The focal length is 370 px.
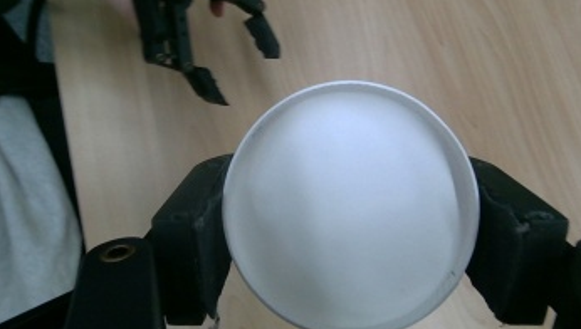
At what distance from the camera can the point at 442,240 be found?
3.06 inches

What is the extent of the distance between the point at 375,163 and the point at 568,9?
461 mm

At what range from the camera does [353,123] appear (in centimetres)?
8.1

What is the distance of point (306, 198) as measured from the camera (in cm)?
8.2

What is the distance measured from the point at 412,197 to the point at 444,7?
15.47 inches

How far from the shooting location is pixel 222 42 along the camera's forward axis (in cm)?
39.7

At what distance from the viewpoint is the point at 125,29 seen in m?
0.404

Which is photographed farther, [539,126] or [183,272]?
[539,126]

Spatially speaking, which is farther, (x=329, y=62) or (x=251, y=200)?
(x=329, y=62)

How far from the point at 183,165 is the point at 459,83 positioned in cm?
30.2

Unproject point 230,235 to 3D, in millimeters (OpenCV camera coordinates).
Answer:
(-13, 16, 82)

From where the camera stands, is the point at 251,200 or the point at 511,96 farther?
the point at 511,96

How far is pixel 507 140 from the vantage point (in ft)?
1.205

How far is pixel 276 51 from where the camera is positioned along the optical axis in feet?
1.101

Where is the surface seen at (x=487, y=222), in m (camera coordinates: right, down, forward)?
(0.043, 0.013, 0.077)

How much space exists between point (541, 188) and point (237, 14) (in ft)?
1.215

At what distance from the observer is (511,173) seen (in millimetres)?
361

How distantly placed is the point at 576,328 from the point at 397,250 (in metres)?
0.034

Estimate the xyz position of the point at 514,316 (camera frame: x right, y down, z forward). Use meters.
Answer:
(0.046, 0.031, 0.072)

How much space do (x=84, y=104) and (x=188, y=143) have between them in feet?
0.390

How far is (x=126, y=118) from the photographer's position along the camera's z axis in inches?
15.24
